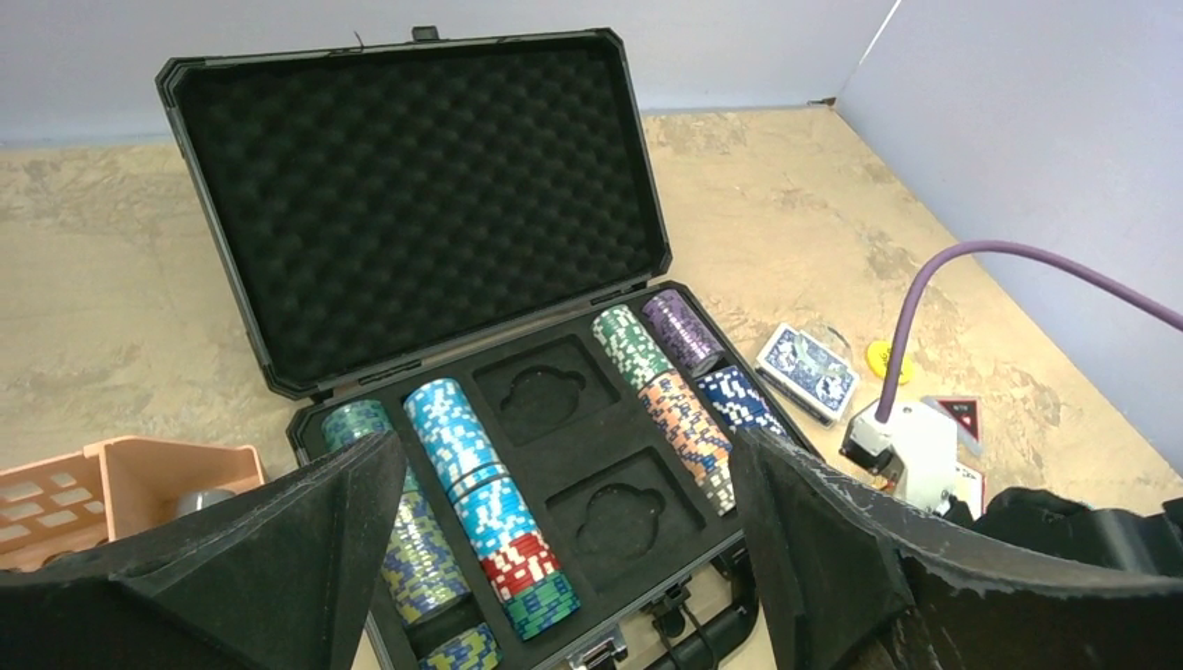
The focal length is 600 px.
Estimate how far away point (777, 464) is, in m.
0.121
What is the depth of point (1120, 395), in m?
0.689
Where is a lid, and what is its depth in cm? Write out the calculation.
Location: (420, 173)
Opposite edges: (384, 46), (471, 338)
Apparent size = sqrt((471 - 384)^2 + (338 - 46)^2) = 305 px
Real size: about 20.8 cm
Depth = focal length * real size / apparent size = 600 * 20.8 / 305 = 40.9 cm
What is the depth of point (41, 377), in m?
0.394
